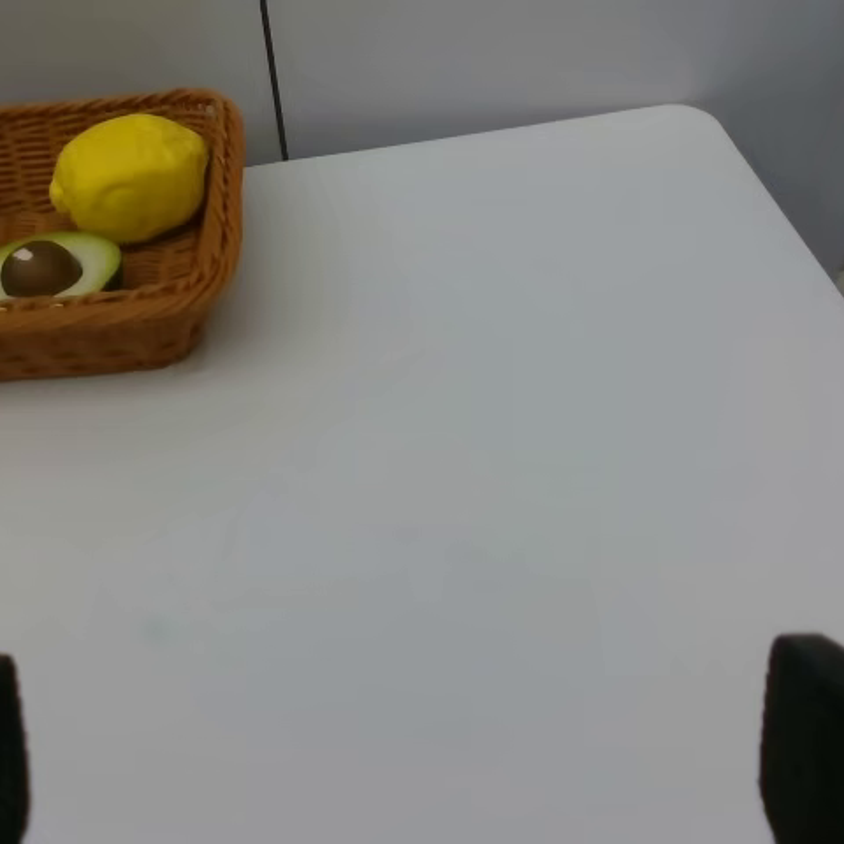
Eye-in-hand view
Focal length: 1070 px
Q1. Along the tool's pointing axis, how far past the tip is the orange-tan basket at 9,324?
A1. about 38.2 cm

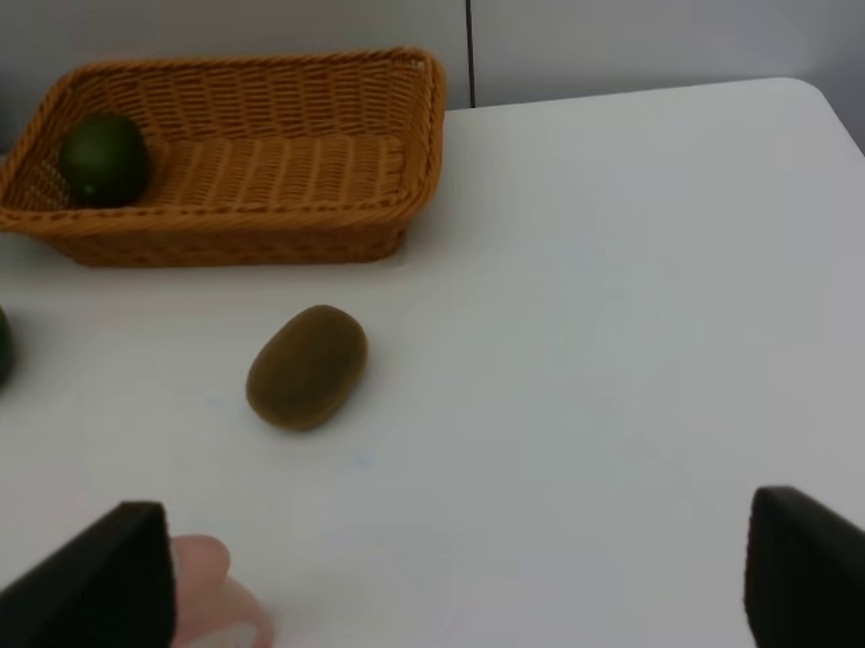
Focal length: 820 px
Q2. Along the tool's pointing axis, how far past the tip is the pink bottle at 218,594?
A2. about 17.9 cm

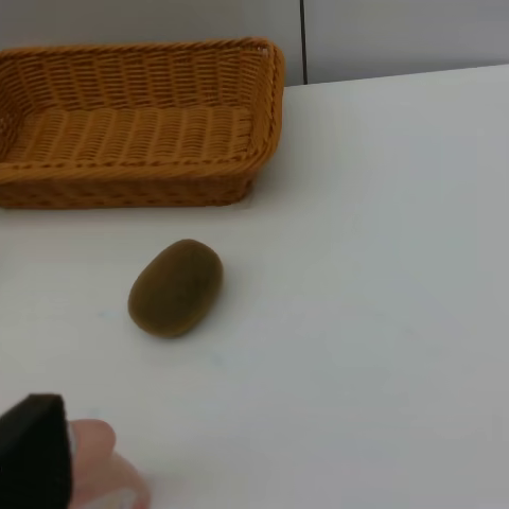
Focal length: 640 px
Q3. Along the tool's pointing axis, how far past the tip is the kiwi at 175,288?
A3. about 31.4 cm

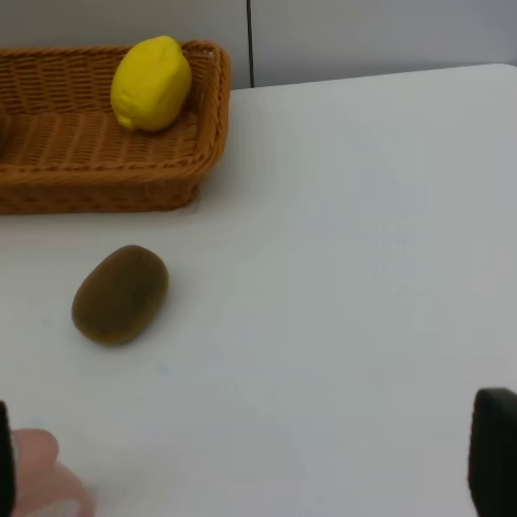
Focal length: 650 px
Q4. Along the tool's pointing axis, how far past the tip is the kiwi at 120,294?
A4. about 31.3 cm

